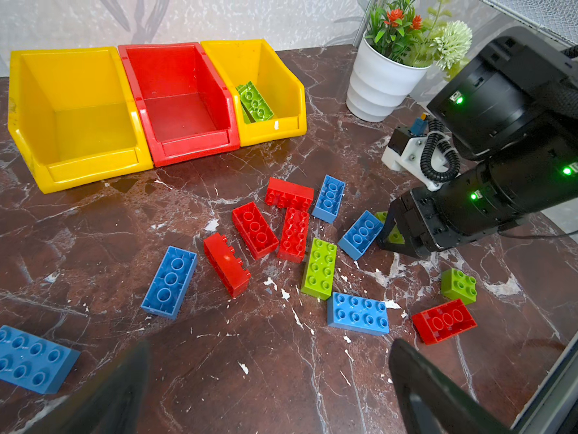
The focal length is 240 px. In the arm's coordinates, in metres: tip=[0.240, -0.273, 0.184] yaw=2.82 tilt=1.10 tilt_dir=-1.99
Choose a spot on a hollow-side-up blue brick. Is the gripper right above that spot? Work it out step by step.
Hollow-side-up blue brick: at (364, 231)
Going straight down, the gripper lands at: (233, 381)
Offset right in the image ≈ 0.161 m
Offset up in the image ≈ 0.159 m
Image right, in the arm's axes = (cos(yaw), sin(yaw)) = (cos(2.82), sin(2.82)) = (-0.949, 0.316)
Image up, in the arm's axes = (-sin(yaw), cos(yaw)) = (-0.316, -0.949)
Move = offset right × image right + offset up × image up = 0.161 × (-0.949, 0.316) + 0.159 × (-0.316, -0.949) = (-0.203, -0.100) m
Goal = tip + move = (0.240, -0.273) + (-0.203, -0.100) = (0.037, -0.373) m
Length of the move = √((-0.203)² + (-0.100)²) = 0.226 m
Lined up (within 0.02 m)? 0.226 ≥ 0.02, so no
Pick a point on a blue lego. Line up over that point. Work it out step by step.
Blue lego: at (22, 359)
Going straight down, the gripper lands at: (233, 381)
Offset right in the image ≈ -0.177 m
Offset up in the image ≈ 0.012 m
Image right, in the arm's axes = (cos(yaw), sin(yaw)) = (cos(2.82), sin(2.82)) = (-0.949, 0.316)
Image up, in the arm's axes = (-sin(yaw), cos(yaw)) = (-0.316, -0.949)
Move = offset right × image right + offset up × image up = -0.177 × (-0.949, 0.316) + 0.012 × (-0.316, -0.949) = (0.164, -0.067) m
Goal = tip + move = (0.240, -0.273) + (0.164, -0.067) = (0.404, -0.340) m
Length of the move = √(0.164² + (-0.067)²) = 0.177 m
Lined up already (within 0.02 m)? 0.177 ≥ 0.02, so no
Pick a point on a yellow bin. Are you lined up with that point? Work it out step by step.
Yellow bin: at (73, 122)
Going straight down, the gripper lands at: (233, 381)
Offset right in the image ≈ -0.261 m
Offset up in the image ≈ 0.301 m
Image right, in the arm's axes = (cos(yaw), sin(yaw)) = (cos(2.82), sin(2.82)) = (-0.949, 0.316)
Image up, in the arm's axes = (-sin(yaw), cos(yaw)) = (-0.316, -0.949)
Move = offset right × image right + offset up × image up = -0.261 × (-0.949, 0.316) + 0.301 × (-0.316, -0.949) = (0.153, -0.368) m
Goal = tip + move = (0.240, -0.273) + (0.153, -0.368) = (0.393, -0.641) m
Length of the move = √(0.153² + (-0.368)²) = 0.399 m
Lined up (within 0.02 m)? 0.399 ≥ 0.02, so no
